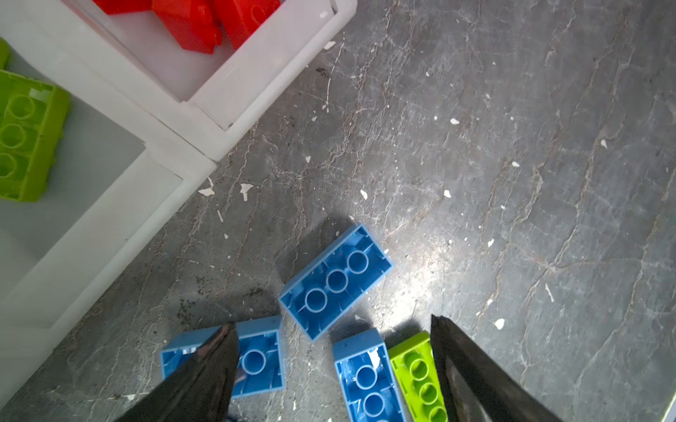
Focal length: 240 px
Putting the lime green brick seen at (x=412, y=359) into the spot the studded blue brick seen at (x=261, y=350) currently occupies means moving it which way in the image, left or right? Left.
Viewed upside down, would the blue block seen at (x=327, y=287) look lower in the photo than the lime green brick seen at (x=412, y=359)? Yes.
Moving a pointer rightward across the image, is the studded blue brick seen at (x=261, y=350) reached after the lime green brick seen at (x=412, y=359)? No.
